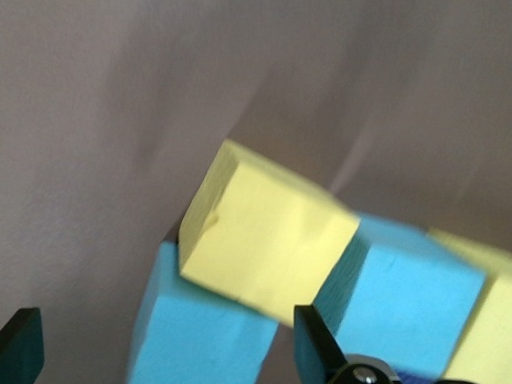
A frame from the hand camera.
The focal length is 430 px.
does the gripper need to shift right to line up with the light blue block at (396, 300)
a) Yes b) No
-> a) Yes
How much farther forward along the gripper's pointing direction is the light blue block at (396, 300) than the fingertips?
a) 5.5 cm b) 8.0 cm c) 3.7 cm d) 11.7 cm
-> c) 3.7 cm
